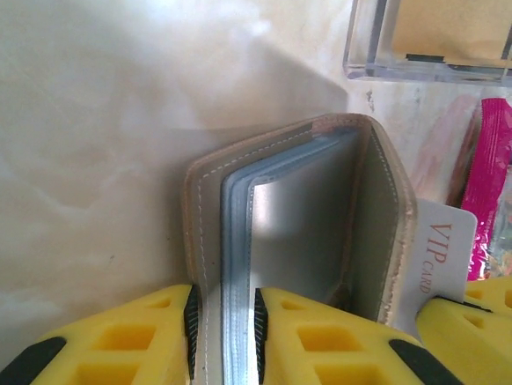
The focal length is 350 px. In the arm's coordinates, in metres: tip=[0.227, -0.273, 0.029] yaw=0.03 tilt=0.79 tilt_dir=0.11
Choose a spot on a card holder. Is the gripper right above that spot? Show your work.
Card holder: at (302, 209)
Spot straight below the gripper: (219, 297)
Gap right in the picture ≈ 0.035 m
Gap up in the picture ≈ 0.015 m
Picture right, in the arm's axes = (cos(yaw), sin(yaw)) = (cos(0.03), sin(0.03)) = (1.000, 0.030)
Picture up, in the arm's axes = (-sin(yaw), cos(yaw)) = (-0.030, 1.000)
Move = gap right × picture right + gap up × picture up = 0.035 × (1.000, 0.030) + 0.015 × (-0.030, 1.000) = (0.035, 0.016) m
Target = tip + move = (0.227, -0.273) + (0.035, 0.016) = (0.262, -0.257) m
Length of the move = √(0.035² + 0.016²) = 0.038 m
Lined up (within 0.02 m)? 0.038 ≥ 0.02, so no
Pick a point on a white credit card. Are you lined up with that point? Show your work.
White credit card: at (440, 253)
Spot straight below the gripper: (219, 297)
Gap right in the picture ≈ 0.070 m
Gap up in the picture ≈ -0.002 m
Picture right, in the arm's axes = (cos(yaw), sin(yaw)) = (cos(0.03), sin(0.03)) = (1.000, 0.030)
Picture up, in the arm's axes = (-sin(yaw), cos(yaw)) = (-0.030, 1.000)
Move = gap right × picture right + gap up × picture up = 0.070 × (1.000, 0.030) + (-0.002) × (-0.030, 1.000) = (0.070, 0.000) m
Target = tip + move = (0.227, -0.273) + (0.070, 0.000) = (0.297, -0.273) m
Length of the move = √(0.070² + 0.000²) = 0.070 m
Lined up (within 0.02 m)? 0.070 ≥ 0.02, so no
